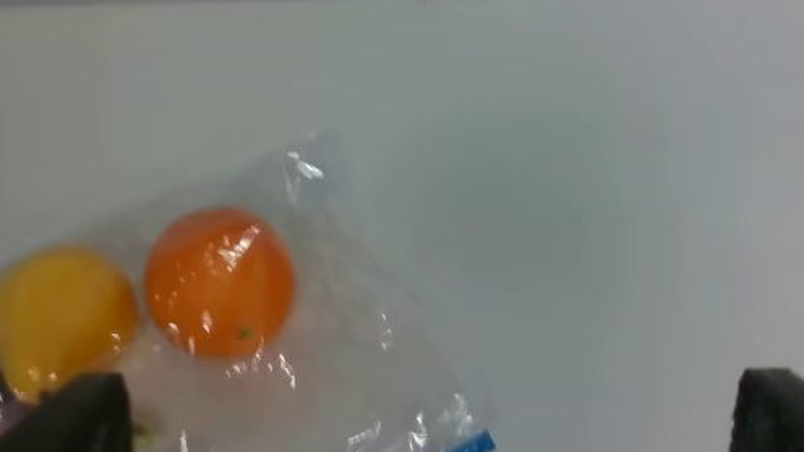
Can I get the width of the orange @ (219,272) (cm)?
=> Probably around 7.4 centimetres.
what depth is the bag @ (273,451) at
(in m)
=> That's 0.466 metres.
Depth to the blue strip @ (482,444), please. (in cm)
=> The blue strip @ (482,444) sits about 45.1 centimetres away.
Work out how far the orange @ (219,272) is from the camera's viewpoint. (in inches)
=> The camera is 18.9 inches from the orange @ (219,272).
